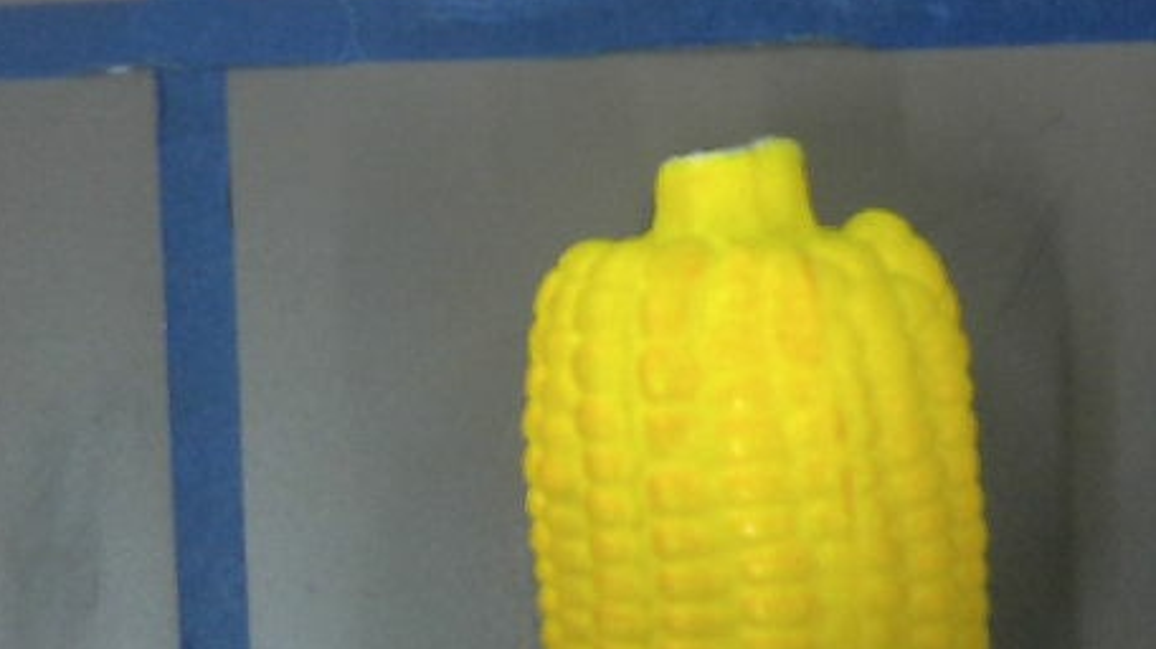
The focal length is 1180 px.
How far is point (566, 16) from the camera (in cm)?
15.8
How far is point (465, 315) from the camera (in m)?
0.162
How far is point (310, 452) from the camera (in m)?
0.164
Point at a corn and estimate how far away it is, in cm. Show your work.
Pixel: (756, 503)
Edges: (536, 559), (984, 544)
Span in pixels = √((984 − 536)² + (559 − 544)²) = 448 px
Actual span ≈ 5.0 cm
Depth = focal length × actual span ÷ span in pixels = 1180 × 5.0 ÷ 448 = 13.2 cm
